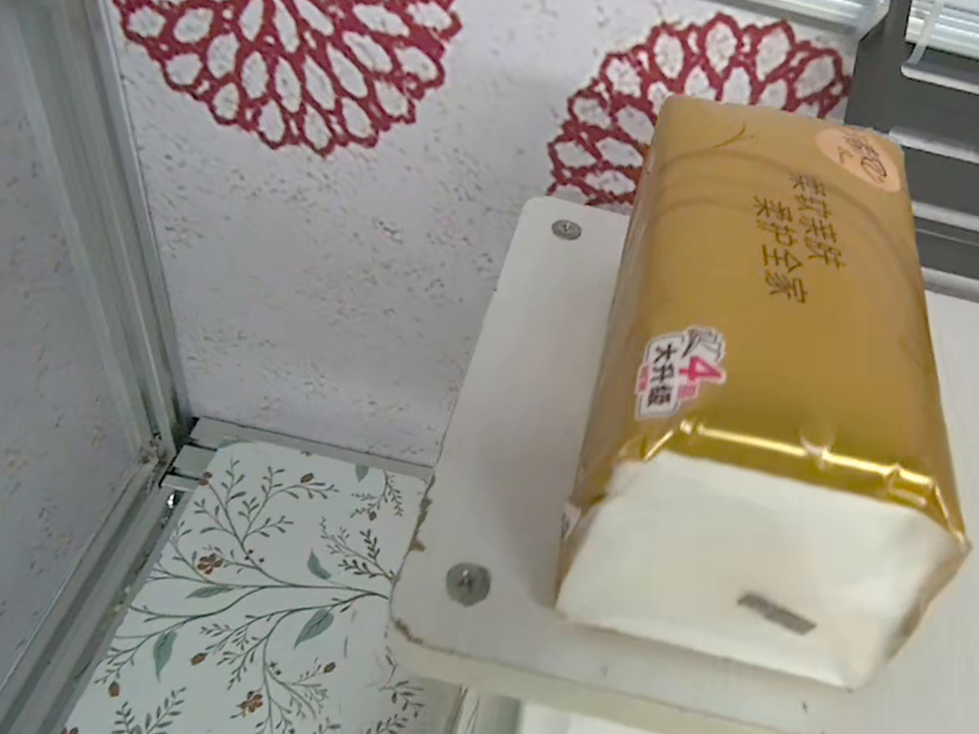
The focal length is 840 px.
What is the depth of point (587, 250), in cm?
33.6
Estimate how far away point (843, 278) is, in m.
0.210
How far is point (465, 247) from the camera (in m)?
0.566
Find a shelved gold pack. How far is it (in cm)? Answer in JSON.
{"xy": [762, 512], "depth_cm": 17.9}
